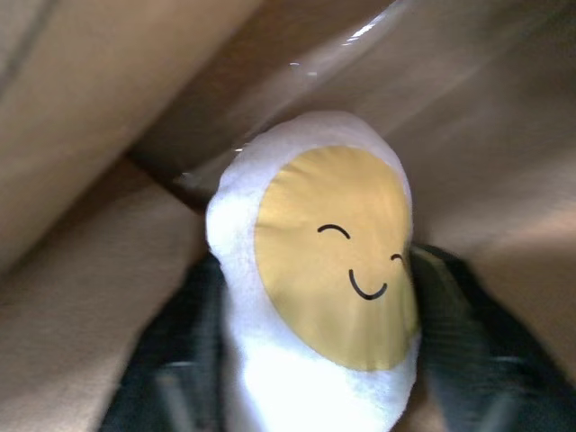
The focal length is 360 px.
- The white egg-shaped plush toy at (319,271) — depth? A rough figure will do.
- 8 cm
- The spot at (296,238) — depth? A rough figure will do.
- 8 cm
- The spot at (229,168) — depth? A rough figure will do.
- 10 cm
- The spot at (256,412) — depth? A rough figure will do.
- 8 cm
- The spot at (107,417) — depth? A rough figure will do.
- 6 cm
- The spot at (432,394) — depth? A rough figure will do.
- 8 cm
